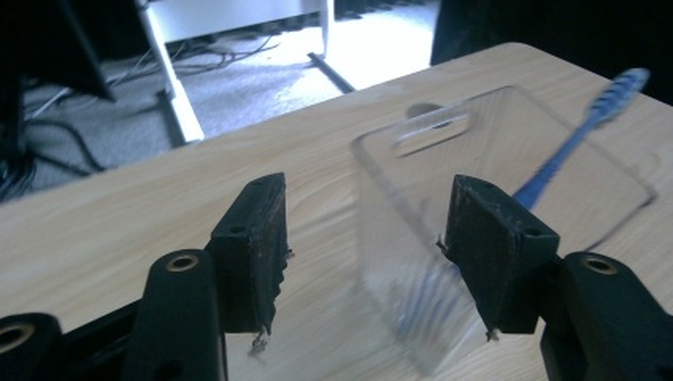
Q1. How far is point 188,53 from me, looking through this camera?
A1. 1.78 m

Q2. Are the camera and point 294,73 separated by more than 0.84 m? Answer yes or no.
A2. yes

Q3. How much distance separates the camera from point 311,238?
A3. 0.26 m

